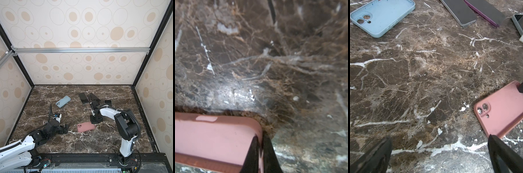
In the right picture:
Query: Before grasping the blue case at (383, 16), what lateral and vertical alignment move is needed?
Result: That's 13.3 centimetres to the left and 12.5 centimetres up.
Query: How much further along its pointing direction must the tool tip go to reach the level of the blue case at (383, 16)?
Result: It's 22.1 centimetres.
